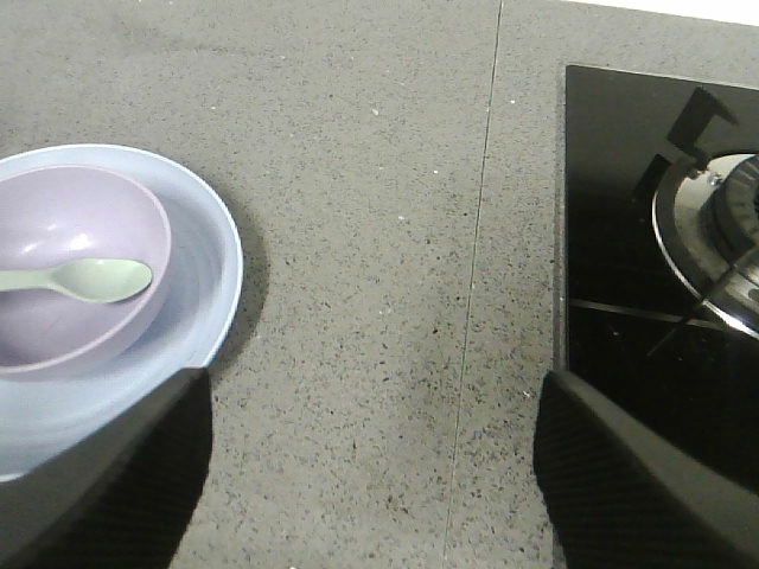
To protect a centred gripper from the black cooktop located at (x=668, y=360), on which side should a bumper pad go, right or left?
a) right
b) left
a) right

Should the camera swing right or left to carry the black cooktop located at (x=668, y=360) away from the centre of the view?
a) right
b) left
b) left

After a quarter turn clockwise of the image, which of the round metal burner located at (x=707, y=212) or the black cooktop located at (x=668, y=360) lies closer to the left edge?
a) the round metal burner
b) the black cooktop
b) the black cooktop

